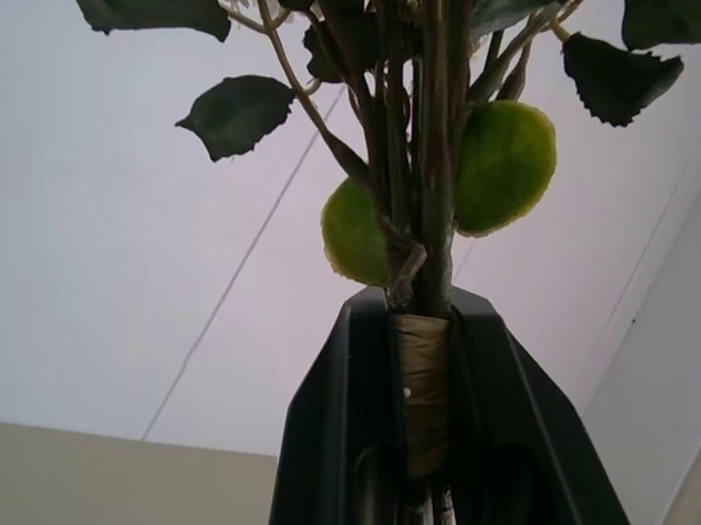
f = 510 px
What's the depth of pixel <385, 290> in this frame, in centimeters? around 9.1 cm
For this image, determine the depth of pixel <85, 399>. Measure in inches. around 20.8 in
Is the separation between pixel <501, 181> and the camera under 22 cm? yep
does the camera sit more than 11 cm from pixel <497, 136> nope
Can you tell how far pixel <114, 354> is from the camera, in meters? around 0.531 m
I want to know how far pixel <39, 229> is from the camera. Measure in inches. around 17.6 in
